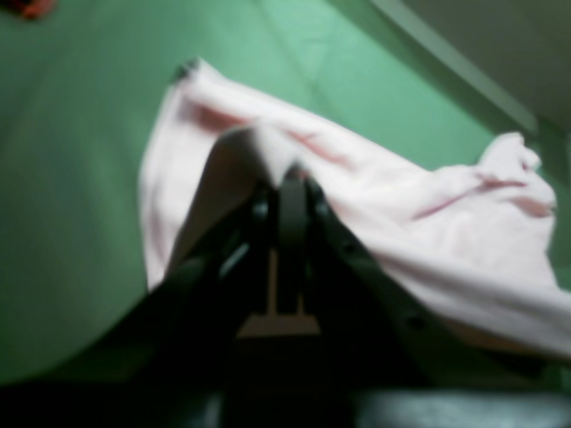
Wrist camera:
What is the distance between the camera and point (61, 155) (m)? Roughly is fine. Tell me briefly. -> 0.26 metres from the camera.
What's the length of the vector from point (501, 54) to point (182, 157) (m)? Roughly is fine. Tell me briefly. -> roughly 0.63 metres
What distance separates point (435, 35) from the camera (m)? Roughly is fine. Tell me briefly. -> Around 0.60 metres.
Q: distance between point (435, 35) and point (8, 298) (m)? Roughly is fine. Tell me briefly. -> 0.72 metres
